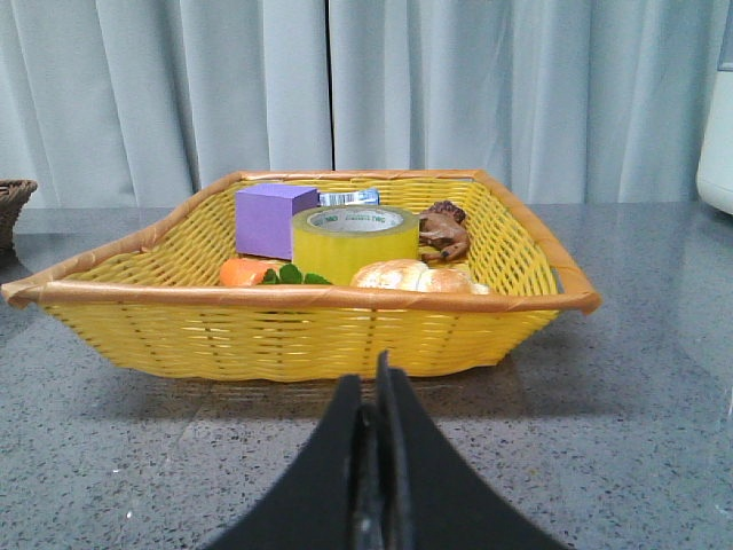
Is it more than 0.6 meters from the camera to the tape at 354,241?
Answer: no
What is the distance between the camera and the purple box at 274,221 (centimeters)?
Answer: 52 centimeters.
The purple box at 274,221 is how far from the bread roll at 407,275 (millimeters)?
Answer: About 222 millimeters.
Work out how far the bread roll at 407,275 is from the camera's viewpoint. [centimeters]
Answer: Approximately 33 centimeters.
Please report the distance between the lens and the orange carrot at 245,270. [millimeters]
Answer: It's about 381 millimeters away.
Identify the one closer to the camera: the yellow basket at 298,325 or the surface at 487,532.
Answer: Should be the surface at 487,532.
